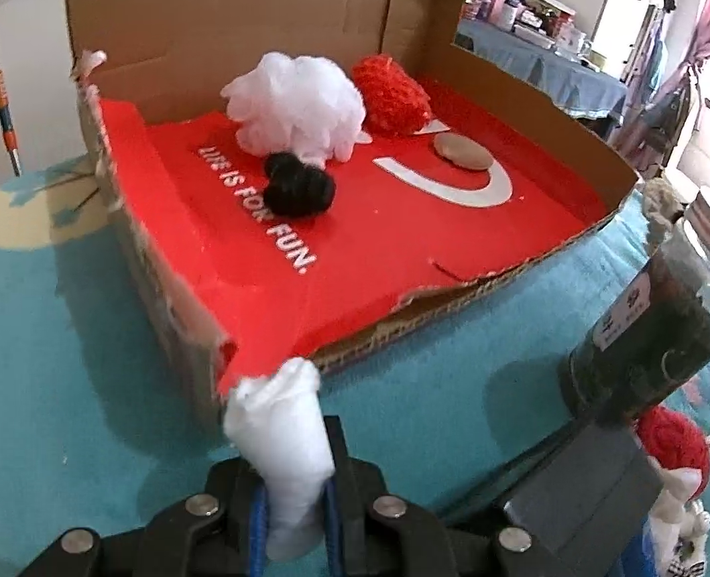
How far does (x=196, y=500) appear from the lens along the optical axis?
74 mm

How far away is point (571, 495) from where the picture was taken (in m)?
0.09

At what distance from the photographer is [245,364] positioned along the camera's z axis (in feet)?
0.49

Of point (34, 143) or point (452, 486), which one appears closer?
point (452, 486)

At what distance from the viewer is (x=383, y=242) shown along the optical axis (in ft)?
0.77

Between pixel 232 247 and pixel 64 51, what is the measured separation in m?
1.07

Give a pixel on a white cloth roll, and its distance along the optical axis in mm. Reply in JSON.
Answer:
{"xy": [283, 456], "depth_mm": 80}

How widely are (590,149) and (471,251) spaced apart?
0.594 feet

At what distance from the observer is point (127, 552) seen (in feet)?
0.20

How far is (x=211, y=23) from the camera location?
25.5 centimetres

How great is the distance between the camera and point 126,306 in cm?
17.5

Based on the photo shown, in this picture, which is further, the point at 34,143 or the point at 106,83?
the point at 34,143

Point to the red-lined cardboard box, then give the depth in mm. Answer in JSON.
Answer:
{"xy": [361, 235], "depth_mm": 237}

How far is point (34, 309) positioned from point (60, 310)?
16mm

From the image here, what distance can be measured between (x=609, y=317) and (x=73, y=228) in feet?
0.98

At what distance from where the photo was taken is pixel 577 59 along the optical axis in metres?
1.13

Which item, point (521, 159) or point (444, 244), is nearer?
point (444, 244)

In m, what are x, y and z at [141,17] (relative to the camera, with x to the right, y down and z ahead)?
(-0.140, -0.199, 0.216)

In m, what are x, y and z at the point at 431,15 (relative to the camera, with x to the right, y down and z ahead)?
(0.092, -0.292, 0.367)
